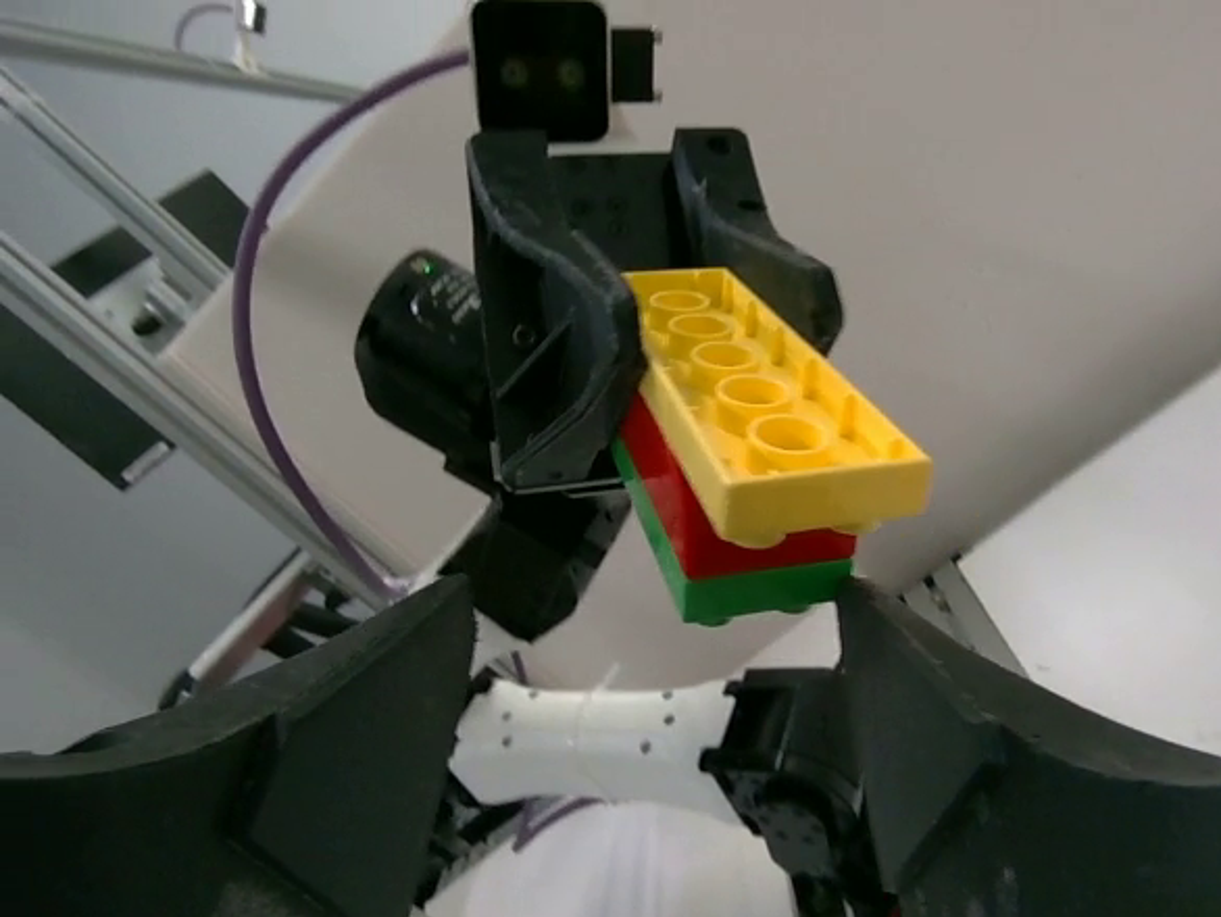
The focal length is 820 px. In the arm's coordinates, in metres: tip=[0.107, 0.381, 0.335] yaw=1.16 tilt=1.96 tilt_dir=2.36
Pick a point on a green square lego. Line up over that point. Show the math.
Green square lego: at (705, 603)
Going straight down, the gripper lands: below the image
Error right in the image ≈ 0.010 m
Error up in the image ≈ -0.010 m (measured parallel to the ground, though from here the point appears above the landing spot)
Image right, in the arm's axes = (cos(yaw), sin(yaw)) = (cos(1.16), sin(1.16)) = (0.399, 0.917)
Image up, in the arm's axes = (-sin(yaw), cos(yaw)) = (-0.917, 0.399)
Move = error right * image right + error up * image up = 0.010 * (0.399, 0.917) + (-0.010) * (-0.917, 0.399) = (0.013, 0.005) m
Target = tip + move = (0.107, 0.381) + (0.013, 0.005) = (0.120, 0.386) m
Distance to move = sqrt(0.013^2 + 0.005^2) = 0.014 m
Lined up to begin with (within 0.02 m)? 0.014 < 0.02, so yes
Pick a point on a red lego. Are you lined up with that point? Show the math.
Red lego: at (705, 557)
Going straight down, the gripper lands: below the image
Error right in the image ≈ 0.016 m
Error up in the image ≈ -0.012 m (measured parallel to the ground, though from here the point appears above the landing spot)
Image right, in the arm's axes = (cos(yaw), sin(yaw)) = (cos(1.16), sin(1.16)) = (0.399, 0.917)
Image up, in the arm's axes = (-sin(yaw), cos(yaw)) = (-0.917, 0.399)
Move = error right * image right + error up * image up = 0.016 * (0.399, 0.917) + (-0.012) * (-0.917, 0.399) = (0.017, 0.010) m
Target = tip + move = (0.107, 0.381) + (0.017, 0.010) = (0.124, 0.391) m
Distance to move = sqrt(0.017^2 + 0.010^2) = 0.01972 m
Lined up (within 0.02 m)? 0.01972 < 0.02, so yes
